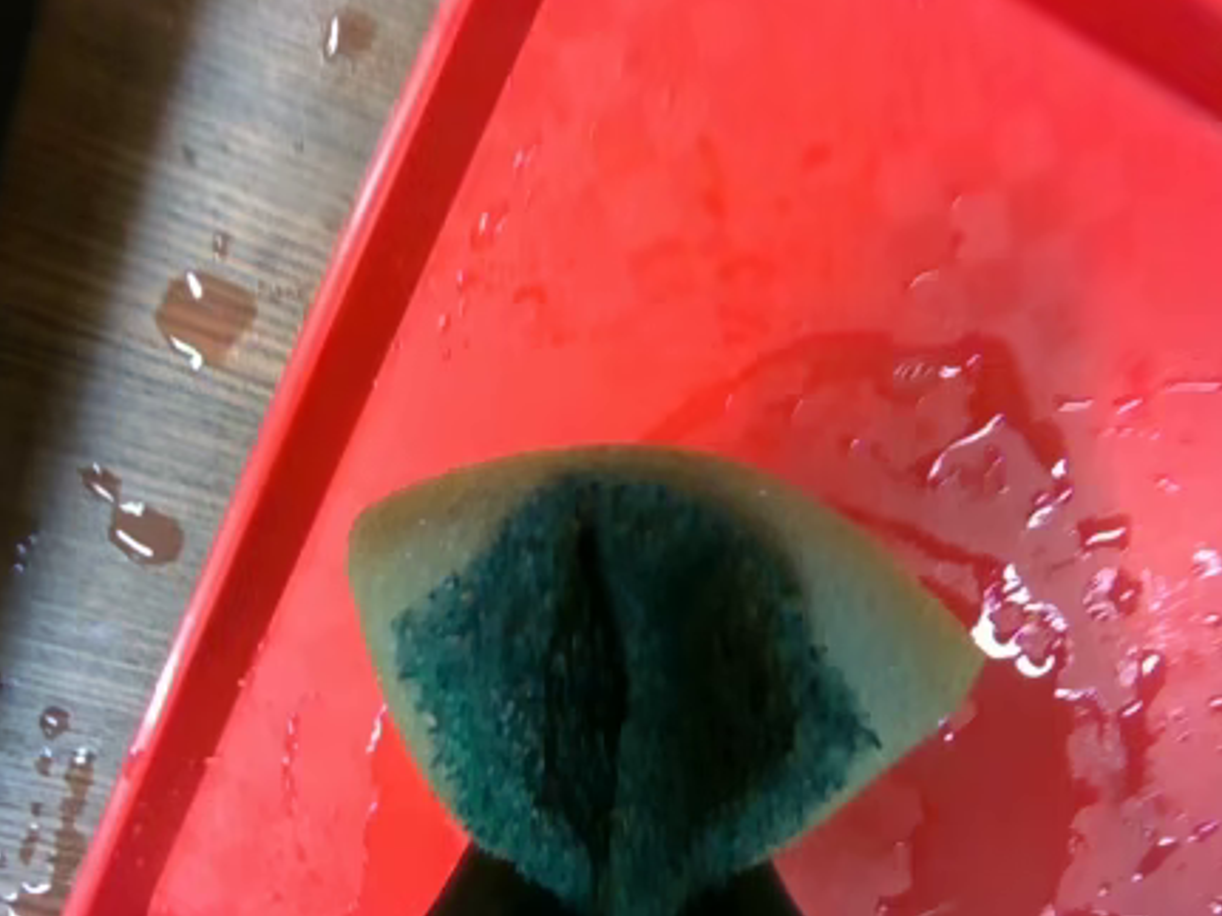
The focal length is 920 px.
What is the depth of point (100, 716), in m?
0.19
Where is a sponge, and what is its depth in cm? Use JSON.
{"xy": [667, 659], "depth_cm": 7.3}
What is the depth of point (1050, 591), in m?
0.20
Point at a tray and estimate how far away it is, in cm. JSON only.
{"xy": [939, 222], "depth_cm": 18.0}
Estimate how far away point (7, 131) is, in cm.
15.7
